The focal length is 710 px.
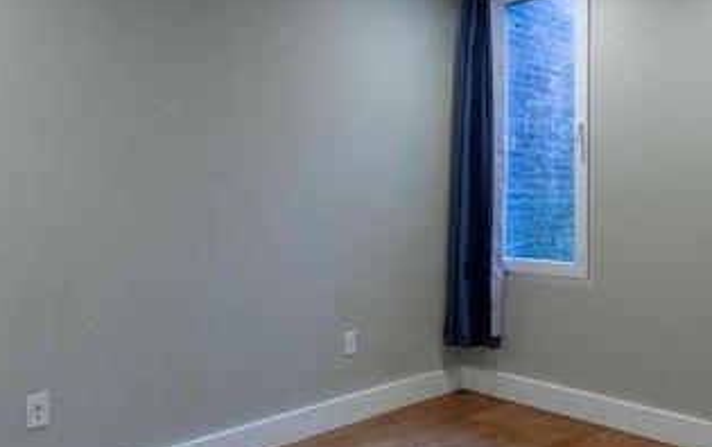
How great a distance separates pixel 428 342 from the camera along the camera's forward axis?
3.85m

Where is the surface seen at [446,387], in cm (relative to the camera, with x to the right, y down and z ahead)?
(51, 89, 395)

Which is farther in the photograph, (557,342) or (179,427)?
(557,342)

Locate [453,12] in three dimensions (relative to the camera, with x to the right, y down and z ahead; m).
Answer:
(0.55, -1.19, 3.84)

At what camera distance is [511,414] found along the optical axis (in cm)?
357

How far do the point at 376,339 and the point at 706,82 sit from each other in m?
1.97

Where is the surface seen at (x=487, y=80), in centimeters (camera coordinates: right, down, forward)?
(71, -78, 371)

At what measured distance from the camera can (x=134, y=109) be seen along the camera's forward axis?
270 centimetres

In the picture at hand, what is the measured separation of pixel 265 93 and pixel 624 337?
1.98 metres

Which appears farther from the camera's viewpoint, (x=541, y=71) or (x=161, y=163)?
(x=541, y=71)

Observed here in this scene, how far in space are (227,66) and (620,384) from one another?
2287 millimetres

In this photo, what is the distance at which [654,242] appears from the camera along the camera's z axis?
3.10m

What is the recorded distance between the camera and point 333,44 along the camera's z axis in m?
3.31

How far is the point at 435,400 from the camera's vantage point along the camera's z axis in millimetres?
3828

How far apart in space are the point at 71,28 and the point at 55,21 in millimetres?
54

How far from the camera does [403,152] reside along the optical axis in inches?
144

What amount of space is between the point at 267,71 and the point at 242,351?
3.93ft

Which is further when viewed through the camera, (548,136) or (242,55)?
(548,136)

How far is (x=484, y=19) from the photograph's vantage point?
3.69 meters

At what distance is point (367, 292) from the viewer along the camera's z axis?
3540mm

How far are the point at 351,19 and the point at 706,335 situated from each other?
216cm
